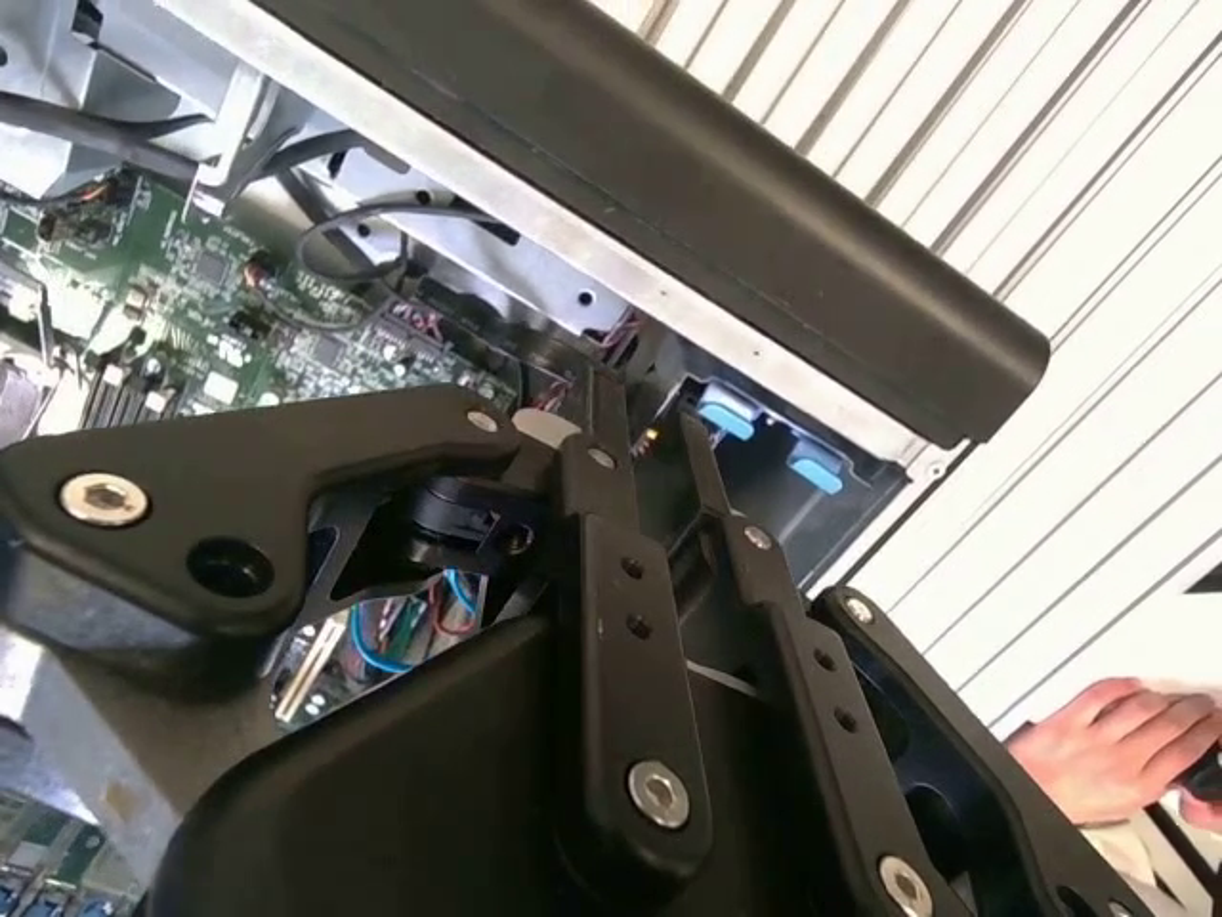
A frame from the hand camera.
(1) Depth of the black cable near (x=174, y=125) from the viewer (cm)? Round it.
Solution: 26 centimeters
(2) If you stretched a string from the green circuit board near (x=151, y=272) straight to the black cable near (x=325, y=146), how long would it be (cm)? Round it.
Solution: 17 centimeters
